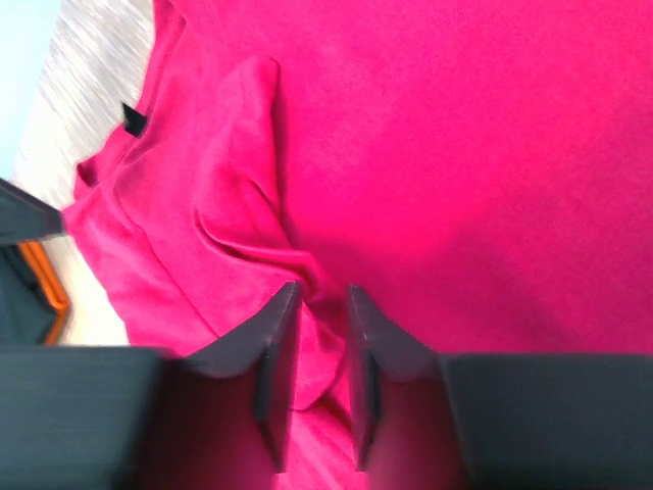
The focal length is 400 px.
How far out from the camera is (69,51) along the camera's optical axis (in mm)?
342

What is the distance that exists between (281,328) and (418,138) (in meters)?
0.093

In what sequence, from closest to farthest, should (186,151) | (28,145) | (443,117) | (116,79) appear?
(443,117), (186,151), (116,79), (28,145)

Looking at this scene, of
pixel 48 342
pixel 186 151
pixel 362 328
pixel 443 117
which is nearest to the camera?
pixel 362 328

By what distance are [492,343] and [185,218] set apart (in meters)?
0.170

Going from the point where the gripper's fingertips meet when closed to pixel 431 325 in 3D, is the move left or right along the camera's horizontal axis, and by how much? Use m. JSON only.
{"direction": "right", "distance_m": 0.040}

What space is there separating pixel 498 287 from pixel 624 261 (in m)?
0.036

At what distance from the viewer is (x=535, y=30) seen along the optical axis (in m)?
0.129

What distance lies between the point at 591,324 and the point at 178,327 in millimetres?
196

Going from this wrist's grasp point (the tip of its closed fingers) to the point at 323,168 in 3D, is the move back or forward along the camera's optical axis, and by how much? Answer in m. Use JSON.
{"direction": "forward", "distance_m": 0.027}

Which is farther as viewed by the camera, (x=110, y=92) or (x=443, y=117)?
(x=110, y=92)

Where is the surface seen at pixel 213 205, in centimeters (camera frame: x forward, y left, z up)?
(17.4, 5.0, 1.7)

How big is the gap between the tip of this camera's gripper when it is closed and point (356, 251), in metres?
0.026

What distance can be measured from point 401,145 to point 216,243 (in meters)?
0.090

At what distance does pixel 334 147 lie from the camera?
17.3 centimetres

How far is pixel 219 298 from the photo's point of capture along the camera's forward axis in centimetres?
20.7

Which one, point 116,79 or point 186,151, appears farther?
point 116,79

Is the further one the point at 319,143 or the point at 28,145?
the point at 28,145

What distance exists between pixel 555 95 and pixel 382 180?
6.5cm

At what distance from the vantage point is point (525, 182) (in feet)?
0.424

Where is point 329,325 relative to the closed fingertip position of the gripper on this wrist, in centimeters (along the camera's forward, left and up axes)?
(0.9, -0.3, -1.4)

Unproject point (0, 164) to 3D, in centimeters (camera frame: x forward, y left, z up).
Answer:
(42.9, 35.6, 8.6)

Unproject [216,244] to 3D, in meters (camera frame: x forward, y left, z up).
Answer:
(0.178, 0.049, 0.000)

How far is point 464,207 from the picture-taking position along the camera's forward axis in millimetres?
140

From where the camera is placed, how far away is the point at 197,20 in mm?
231

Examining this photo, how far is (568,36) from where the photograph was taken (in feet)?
0.406

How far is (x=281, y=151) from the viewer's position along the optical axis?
7.49 inches
